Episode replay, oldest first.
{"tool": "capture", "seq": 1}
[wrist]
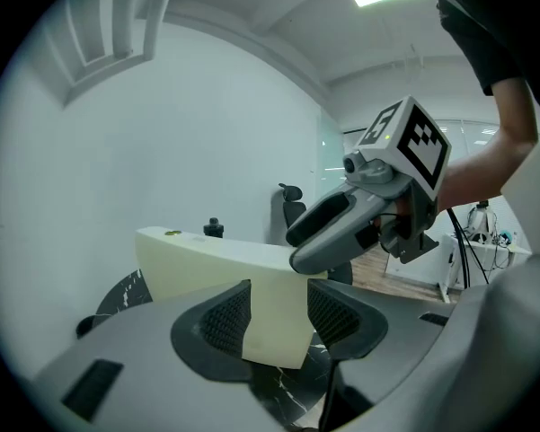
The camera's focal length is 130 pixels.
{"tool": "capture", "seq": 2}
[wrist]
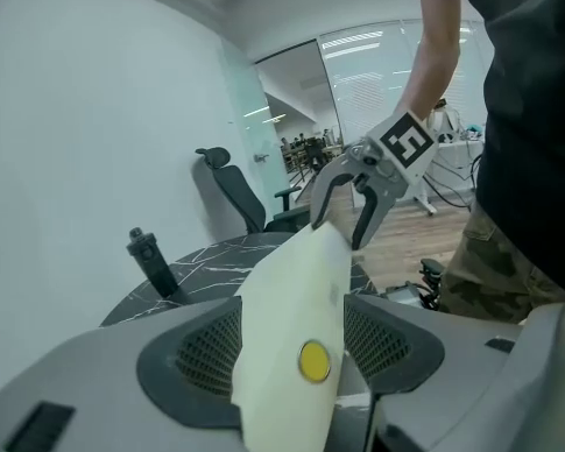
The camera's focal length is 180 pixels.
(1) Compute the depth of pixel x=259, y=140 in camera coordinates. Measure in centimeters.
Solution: Pixel x=259, y=140 sits about 191.4 cm away.
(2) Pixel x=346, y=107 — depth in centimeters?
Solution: Looks like 186.5 cm.
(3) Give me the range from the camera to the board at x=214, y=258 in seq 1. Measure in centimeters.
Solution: Roughly 13.0 cm.
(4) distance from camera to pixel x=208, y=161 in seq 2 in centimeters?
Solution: Somewhere near 107.5 cm.
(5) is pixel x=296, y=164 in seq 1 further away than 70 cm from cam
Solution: Yes
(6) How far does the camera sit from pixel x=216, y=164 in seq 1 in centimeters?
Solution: Looks like 92.9 cm.
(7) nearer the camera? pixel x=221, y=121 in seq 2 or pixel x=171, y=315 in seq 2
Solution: Pixel x=171, y=315 in seq 2.
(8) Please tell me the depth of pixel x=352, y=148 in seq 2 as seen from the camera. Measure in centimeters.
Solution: Estimated at 21.0 cm.
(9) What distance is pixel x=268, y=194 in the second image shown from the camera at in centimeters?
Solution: That's 196.6 cm.
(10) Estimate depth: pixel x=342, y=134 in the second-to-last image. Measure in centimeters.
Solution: Pixel x=342, y=134 in the second-to-last image sits about 212.2 cm away.
